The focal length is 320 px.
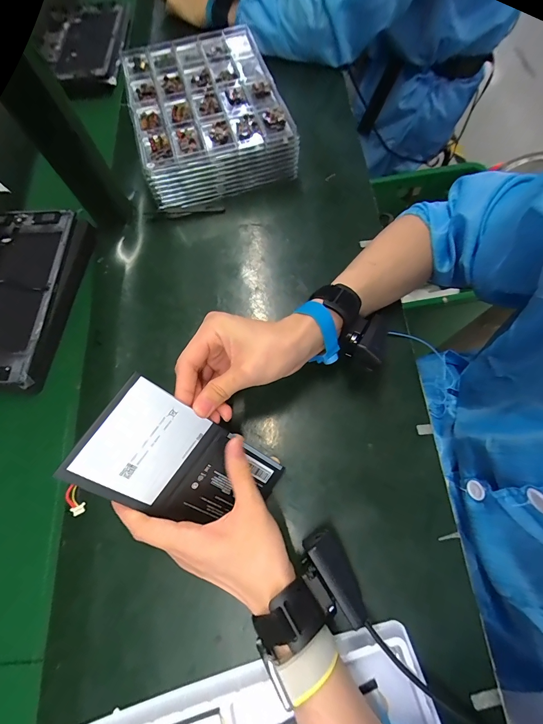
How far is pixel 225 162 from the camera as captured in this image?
1.395ft

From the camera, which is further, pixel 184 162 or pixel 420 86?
pixel 420 86

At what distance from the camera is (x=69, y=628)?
0.287 m

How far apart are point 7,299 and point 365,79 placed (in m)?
0.700

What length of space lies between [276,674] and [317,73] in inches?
29.81

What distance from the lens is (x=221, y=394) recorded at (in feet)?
0.896

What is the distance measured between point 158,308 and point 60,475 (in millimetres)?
229

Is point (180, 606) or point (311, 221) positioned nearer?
point (180, 606)

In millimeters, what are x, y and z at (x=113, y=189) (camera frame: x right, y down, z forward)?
(-202, -221, 410)

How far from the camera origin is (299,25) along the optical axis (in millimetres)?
497

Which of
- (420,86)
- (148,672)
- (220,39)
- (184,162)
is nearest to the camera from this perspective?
(148,672)

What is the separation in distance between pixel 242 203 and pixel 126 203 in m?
0.161

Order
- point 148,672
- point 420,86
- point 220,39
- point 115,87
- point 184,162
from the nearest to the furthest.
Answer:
1. point 148,672
2. point 184,162
3. point 220,39
4. point 115,87
5. point 420,86

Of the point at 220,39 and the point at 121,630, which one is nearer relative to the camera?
the point at 121,630

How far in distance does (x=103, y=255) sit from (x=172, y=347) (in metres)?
0.168

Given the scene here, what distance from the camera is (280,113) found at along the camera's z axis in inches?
16.85

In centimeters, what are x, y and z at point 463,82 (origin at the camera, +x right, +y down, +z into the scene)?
(37.3, -54.3, 62.2)

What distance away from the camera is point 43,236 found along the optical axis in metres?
0.434

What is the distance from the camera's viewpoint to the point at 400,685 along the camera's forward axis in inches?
10.43

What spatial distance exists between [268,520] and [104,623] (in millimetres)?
186

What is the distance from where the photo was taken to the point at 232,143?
1.373 ft

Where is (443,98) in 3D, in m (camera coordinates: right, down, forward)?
(0.332, -0.509, 0.617)

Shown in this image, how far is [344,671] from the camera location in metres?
0.253
